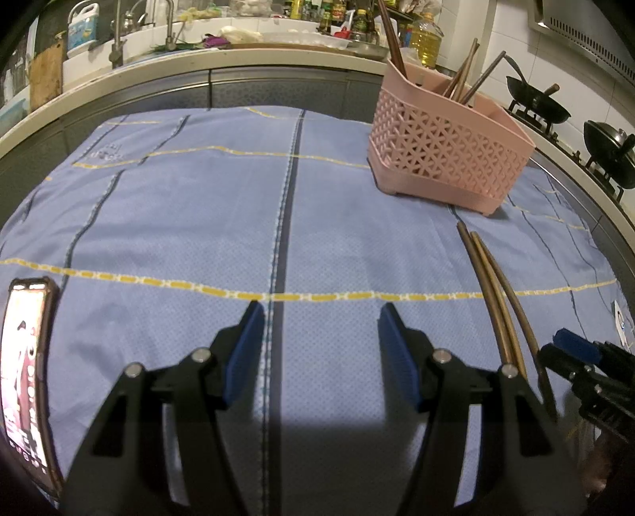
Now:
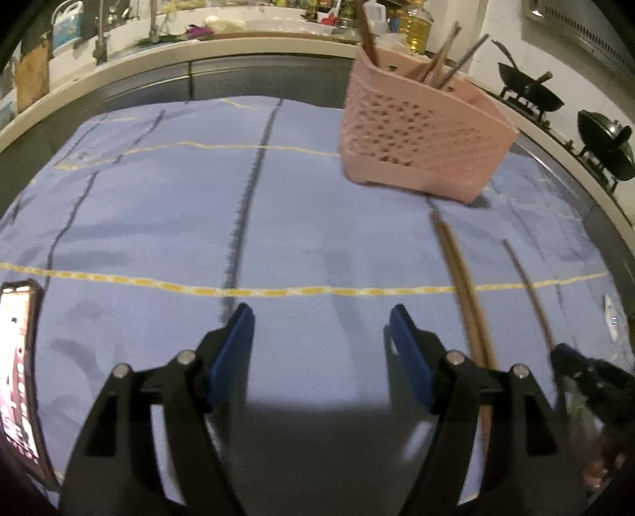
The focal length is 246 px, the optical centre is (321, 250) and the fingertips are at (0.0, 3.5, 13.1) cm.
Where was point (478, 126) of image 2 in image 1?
[500, 140]
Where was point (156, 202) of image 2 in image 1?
[189, 204]
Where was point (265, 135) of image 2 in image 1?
[294, 144]
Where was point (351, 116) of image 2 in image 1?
[384, 129]
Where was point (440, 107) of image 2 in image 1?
[467, 122]
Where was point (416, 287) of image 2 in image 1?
[449, 293]
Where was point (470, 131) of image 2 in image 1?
[493, 146]
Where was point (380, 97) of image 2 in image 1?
[414, 111]
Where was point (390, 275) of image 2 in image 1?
[425, 282]
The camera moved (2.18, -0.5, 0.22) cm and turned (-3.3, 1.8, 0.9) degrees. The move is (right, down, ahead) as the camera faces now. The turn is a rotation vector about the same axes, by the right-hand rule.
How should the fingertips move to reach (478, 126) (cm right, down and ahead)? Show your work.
Match in image 1: (500, 140)
Lens distortion: too large to triangulate
Estimated depth ≈ 15.9 cm
Right of the camera ≈ 13.5 cm
Down from the camera ≈ -10.7 cm
From the fingertips = (right, down, depth) - fingertips = (13.5, -10.7, 15.9) - (0.0, 3.5, 13.1) = (13.5, -14.2, 2.8) cm
Would the fingertips close on that exact spot? no
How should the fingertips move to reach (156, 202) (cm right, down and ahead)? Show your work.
Match in image 1: (189, 204)
Lens distortion: too large to triangulate
Estimated depth ≈ 15.4 cm
Right of the camera ≈ -12.6 cm
Down from the camera ≈ -3.7 cm
From the fingertips = (right, down, depth) - fingertips = (-12.6, -3.7, 15.4) - (0.0, 3.5, 13.1) = (-12.6, -7.2, 2.3) cm
Would the fingertips close on that exact spot? no
